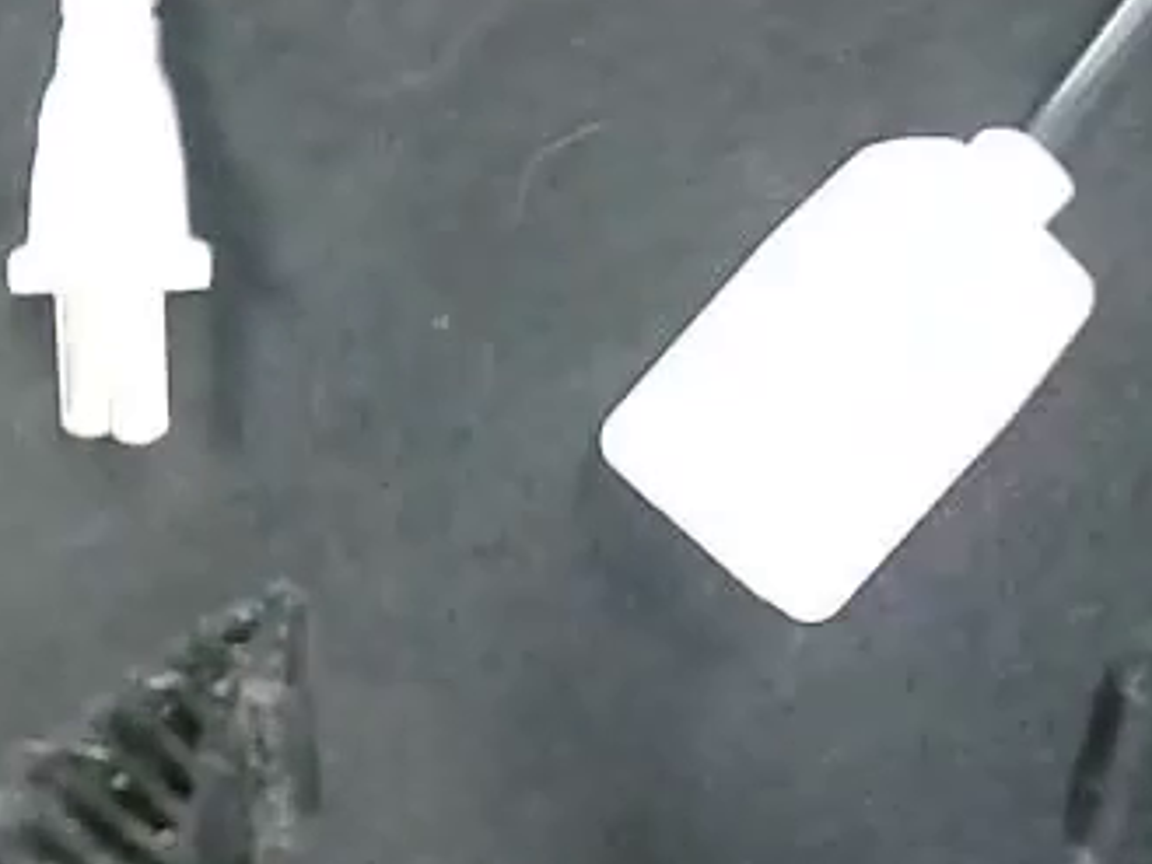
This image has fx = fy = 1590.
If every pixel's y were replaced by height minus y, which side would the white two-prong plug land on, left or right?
Left.

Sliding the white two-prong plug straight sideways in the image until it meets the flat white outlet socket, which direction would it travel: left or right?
Right.

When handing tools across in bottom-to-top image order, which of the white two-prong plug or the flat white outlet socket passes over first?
The flat white outlet socket.

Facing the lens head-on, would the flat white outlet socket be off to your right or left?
Left.

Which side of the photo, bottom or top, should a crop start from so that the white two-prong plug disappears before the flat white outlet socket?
Top.

